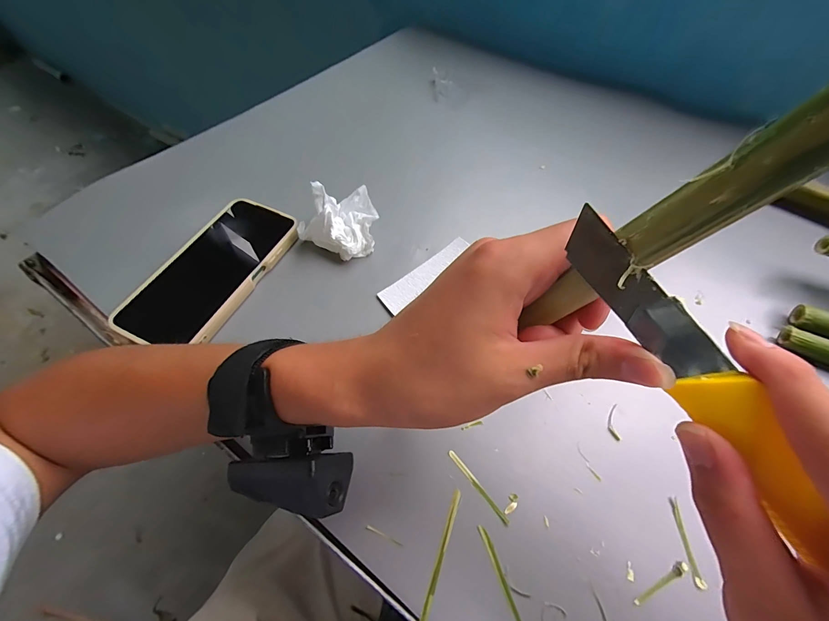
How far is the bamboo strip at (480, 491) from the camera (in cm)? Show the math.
Opposite edges: (449, 450), (508, 524)
Actual size ≈ 6.5 cm
Size in the image = √((508 - 449)² + (524 - 450)²) = 95 px
Focal length ≈ 360 px
Depth = focal length · actual size / size in the image = 360 · 6.5 / 95 = 24.6 cm
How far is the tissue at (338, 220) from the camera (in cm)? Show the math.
Opposite edges: (299, 223), (372, 222)
Actual size ≈ 7.0 cm
Size in the image = √((372 - 299)² + (223 - 222)²) = 73 px
Depth = focal length · actual size / size in the image = 360 · 7.0 / 73 = 34.5 cm
